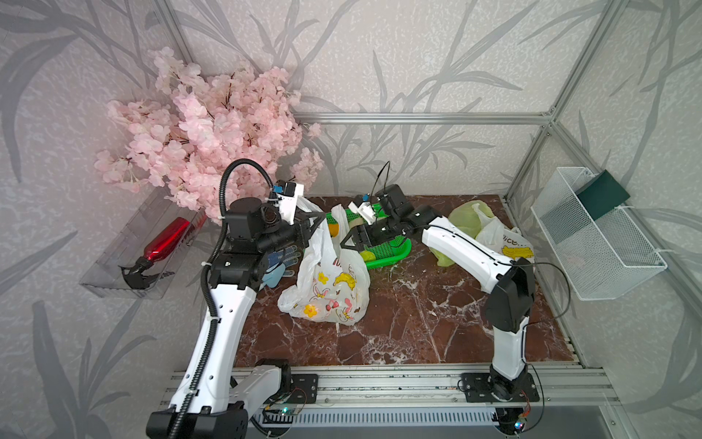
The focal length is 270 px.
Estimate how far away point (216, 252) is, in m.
0.50
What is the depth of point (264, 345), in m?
0.83
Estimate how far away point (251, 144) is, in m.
0.71
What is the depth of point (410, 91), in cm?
91.9
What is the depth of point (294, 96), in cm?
75.6
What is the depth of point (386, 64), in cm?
85.1
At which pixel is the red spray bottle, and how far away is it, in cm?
(138, 277), 59.7 cm
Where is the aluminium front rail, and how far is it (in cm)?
(562, 387), 76.4 cm
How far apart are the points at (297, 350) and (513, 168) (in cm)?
110.2
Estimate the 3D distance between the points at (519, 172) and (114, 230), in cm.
134.8
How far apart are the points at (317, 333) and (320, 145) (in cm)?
69.4
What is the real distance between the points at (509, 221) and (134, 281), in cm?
126.4
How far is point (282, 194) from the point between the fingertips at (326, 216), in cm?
13.5
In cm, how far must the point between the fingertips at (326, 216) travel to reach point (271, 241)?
15.6
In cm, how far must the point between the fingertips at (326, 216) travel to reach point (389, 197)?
16.1
